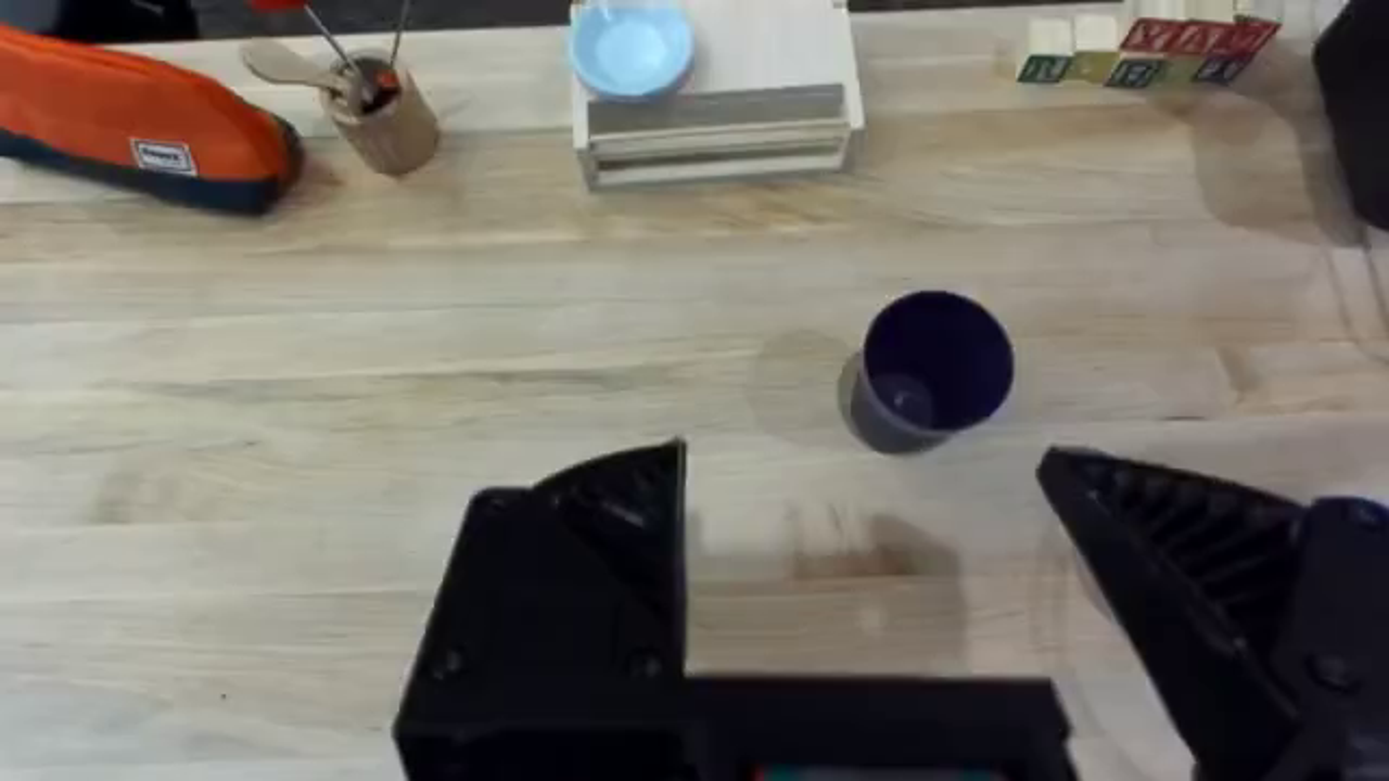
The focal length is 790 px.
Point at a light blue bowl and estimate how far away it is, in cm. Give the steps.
Pixel: (632, 44)
Endpoints: (569, 50), (693, 50)
Span in the image = 693 - 569 = 124 px
Actual span: about 7.8 cm
Distance = focal length * actual span / span in the image = 790 * 7.8 / 124 = 49.7 cm
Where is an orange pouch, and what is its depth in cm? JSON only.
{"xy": [131, 131], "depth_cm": 50.3}
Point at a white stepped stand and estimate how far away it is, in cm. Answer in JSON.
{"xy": [717, 109], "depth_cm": 51.7}
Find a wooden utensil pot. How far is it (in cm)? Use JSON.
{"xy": [389, 120], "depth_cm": 50.9}
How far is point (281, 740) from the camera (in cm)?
45.5
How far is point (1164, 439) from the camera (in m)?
0.489
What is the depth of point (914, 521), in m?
0.480
